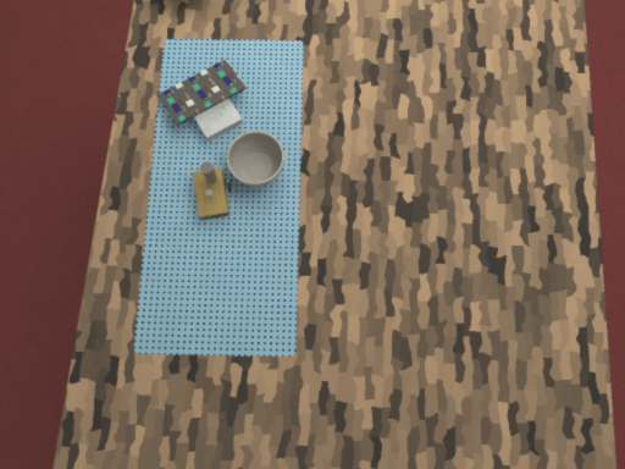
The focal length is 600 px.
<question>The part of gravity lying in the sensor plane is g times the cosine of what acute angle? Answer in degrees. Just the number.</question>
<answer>74</answer>
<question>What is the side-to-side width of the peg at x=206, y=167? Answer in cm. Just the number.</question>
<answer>2.3</answer>
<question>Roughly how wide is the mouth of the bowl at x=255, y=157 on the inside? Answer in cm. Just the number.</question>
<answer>9.9</answer>
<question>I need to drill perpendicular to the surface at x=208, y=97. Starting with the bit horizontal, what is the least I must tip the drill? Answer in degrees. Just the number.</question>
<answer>75</answer>
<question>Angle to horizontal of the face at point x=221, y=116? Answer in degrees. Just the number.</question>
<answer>0</answer>
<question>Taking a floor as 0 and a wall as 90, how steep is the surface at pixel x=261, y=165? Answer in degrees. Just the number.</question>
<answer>0</answer>
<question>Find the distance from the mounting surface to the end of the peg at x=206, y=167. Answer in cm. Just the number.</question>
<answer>5.2</answer>
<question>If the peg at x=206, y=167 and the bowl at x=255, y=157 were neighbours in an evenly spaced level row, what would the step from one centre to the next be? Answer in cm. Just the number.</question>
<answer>9.0</answer>
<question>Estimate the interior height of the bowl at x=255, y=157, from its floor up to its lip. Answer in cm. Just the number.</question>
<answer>4.3</answer>
